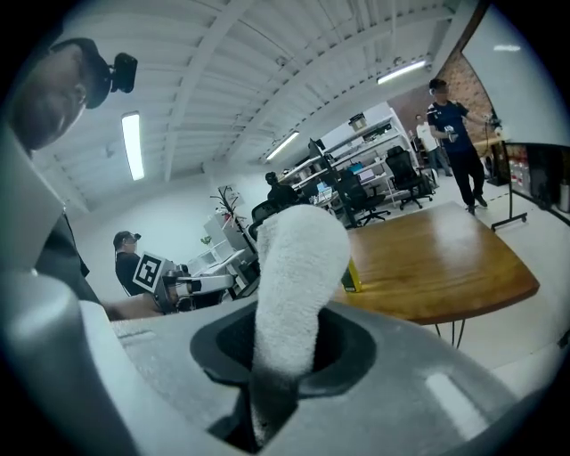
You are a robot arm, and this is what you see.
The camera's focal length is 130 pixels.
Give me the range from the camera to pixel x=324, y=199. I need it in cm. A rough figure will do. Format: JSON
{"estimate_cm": 280}
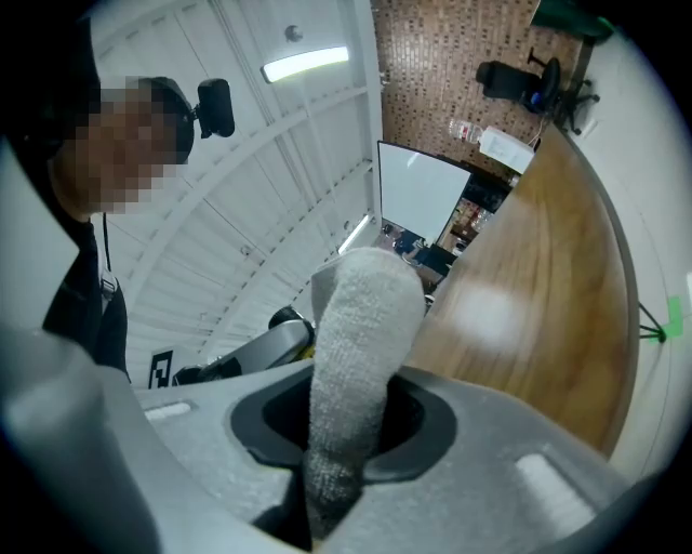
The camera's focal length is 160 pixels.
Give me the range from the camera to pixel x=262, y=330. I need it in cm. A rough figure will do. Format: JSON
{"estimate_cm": 337}
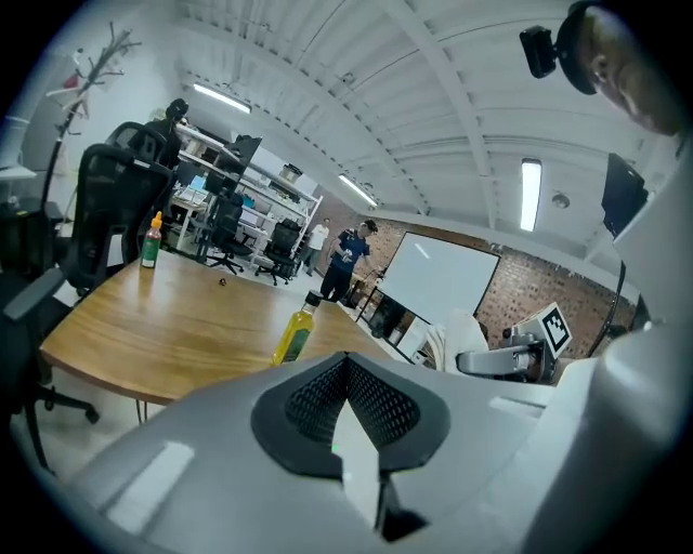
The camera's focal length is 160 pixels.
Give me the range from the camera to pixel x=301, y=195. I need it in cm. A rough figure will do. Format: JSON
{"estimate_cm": 339}
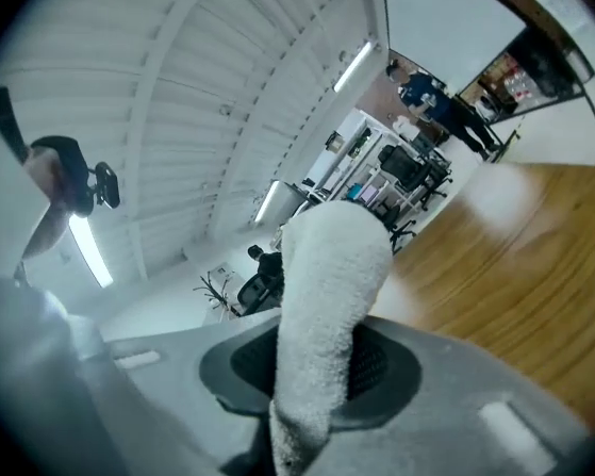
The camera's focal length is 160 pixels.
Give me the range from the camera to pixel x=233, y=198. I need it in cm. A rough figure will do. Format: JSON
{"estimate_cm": 302}
